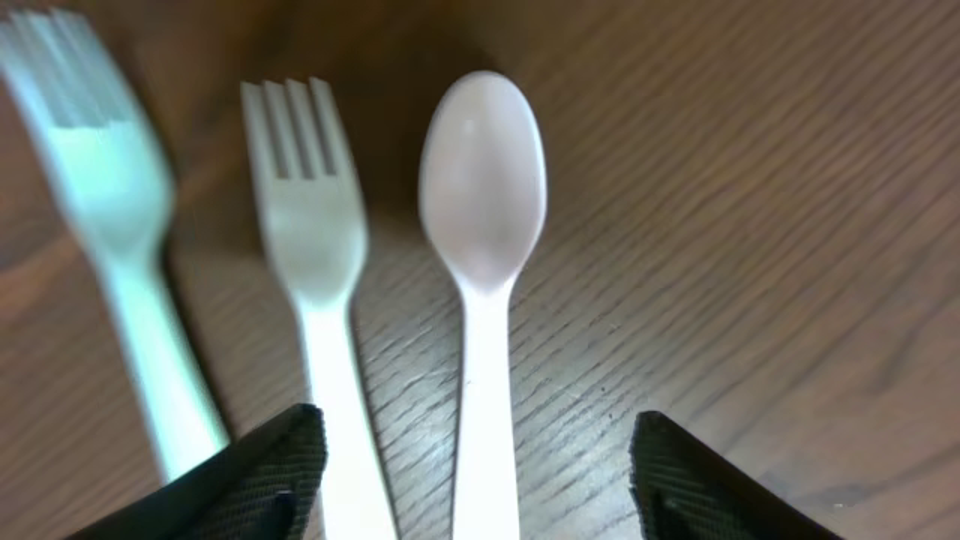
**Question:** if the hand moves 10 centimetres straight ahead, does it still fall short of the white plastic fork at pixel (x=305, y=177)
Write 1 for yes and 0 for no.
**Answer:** 0

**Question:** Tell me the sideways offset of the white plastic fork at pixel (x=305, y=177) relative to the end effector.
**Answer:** 1.8 inches to the left

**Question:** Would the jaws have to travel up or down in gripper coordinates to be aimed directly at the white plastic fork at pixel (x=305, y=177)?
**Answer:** up

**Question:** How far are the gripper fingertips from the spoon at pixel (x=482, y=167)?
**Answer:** 2.7 inches

